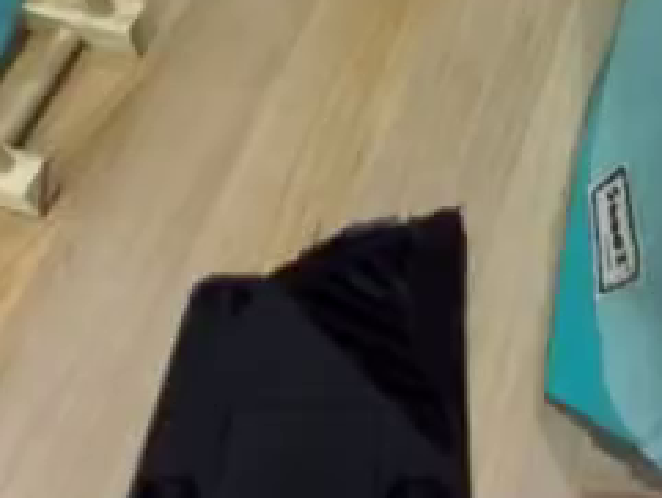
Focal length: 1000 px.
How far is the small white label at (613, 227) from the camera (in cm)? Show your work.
Physical span ≈ 3.2 cm
Endpoints: (608, 175), (620, 287)
Span in pixels = sqrt((620 - 608)^2 + (287 - 175)^2) = 113 px
Distance from the camera = focal length * physical span / span in pixels = 1000 * 3.2 / 113 = 28.3 cm
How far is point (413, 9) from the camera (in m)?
0.366
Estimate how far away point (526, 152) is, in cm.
33.4
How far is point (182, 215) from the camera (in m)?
0.327
